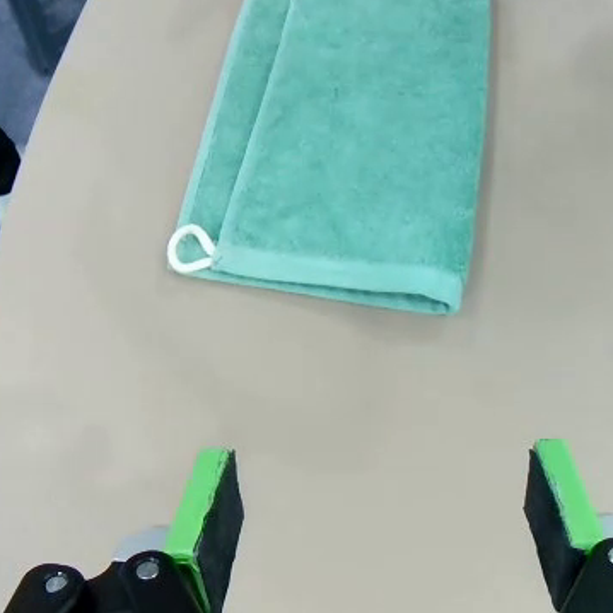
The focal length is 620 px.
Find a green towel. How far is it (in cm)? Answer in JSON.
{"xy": [333, 190], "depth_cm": 39.7}
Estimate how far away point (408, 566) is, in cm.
33.8
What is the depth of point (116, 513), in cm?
32.9
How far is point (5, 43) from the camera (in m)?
1.410
